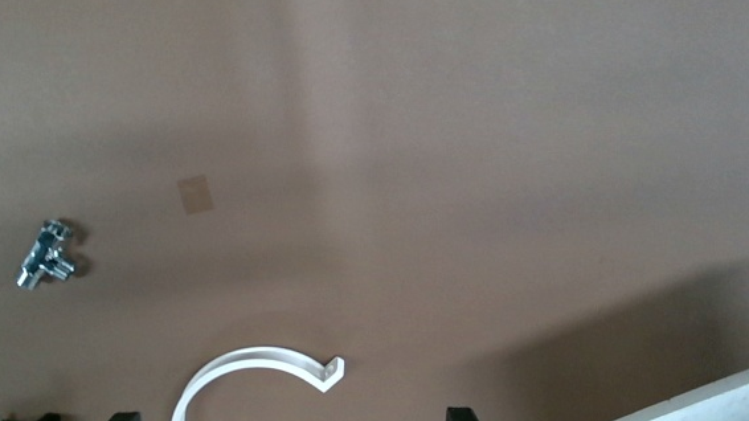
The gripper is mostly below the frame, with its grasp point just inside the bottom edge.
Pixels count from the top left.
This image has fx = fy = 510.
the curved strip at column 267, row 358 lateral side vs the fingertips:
Left.
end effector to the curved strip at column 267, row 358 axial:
28.0cm.
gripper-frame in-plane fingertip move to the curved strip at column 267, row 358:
4.4cm to the left, 7.9cm down.
